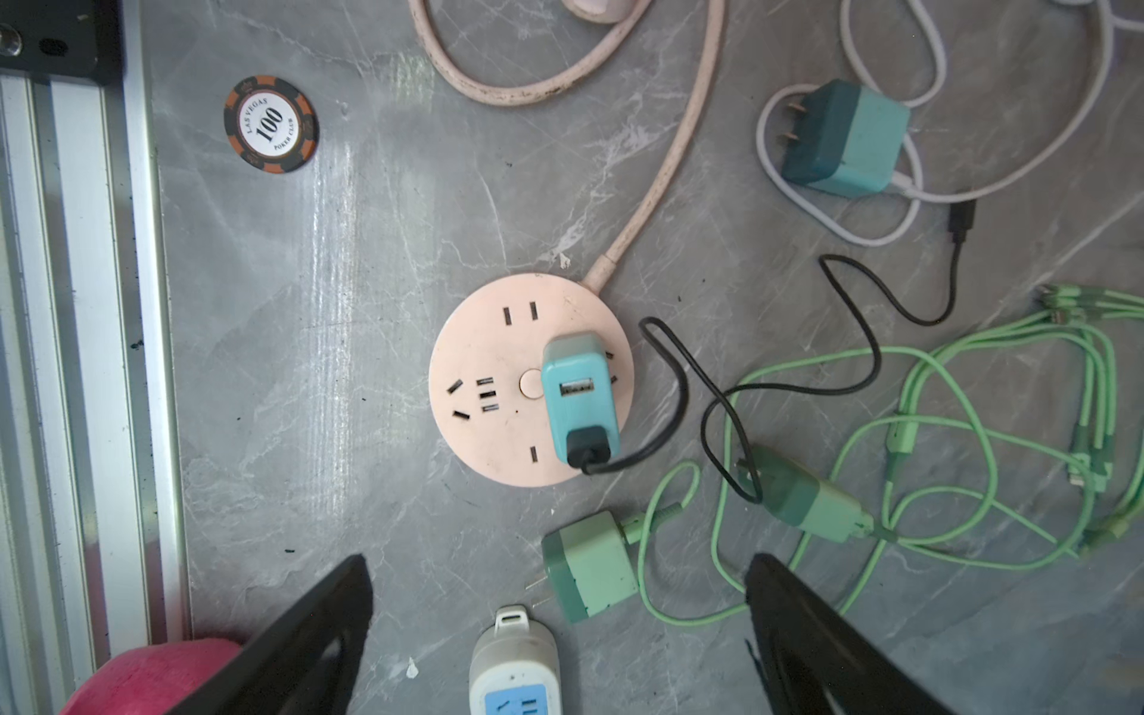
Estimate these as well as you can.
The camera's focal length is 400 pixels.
At what distance from the camera does the poker chip appear? -> It's 7 inches away.
Could a parallel gripper set to 3.8 inches close around the loose mint green plug near (x=591, y=571)? True or false? -> true
please estimate depth for the round pink power strip -> The camera is 8 inches from the round pink power strip.
From this vantage point, how far off is the loose mint green plug near (x=591, y=571)? -> Close to 9 inches.
What depth does the camera see the loose teal plug near (x=847, y=143) at? -> Depth: 8 inches.
